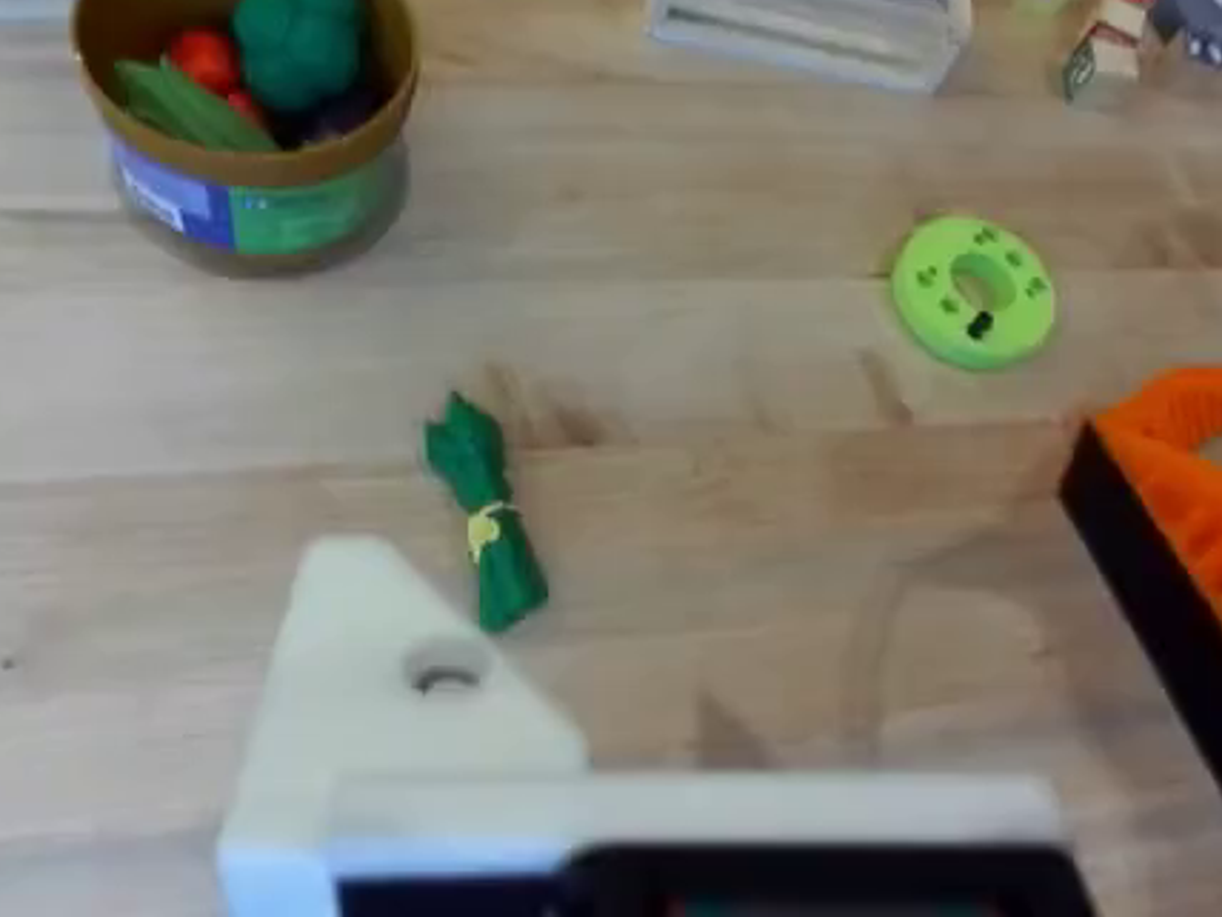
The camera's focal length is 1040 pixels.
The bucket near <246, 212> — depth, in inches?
approximately 17.3 in
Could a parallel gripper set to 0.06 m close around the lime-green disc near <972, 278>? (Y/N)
N
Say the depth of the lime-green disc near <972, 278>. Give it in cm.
approximately 57.9 cm
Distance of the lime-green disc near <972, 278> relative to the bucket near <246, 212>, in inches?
approximately 15.2 in
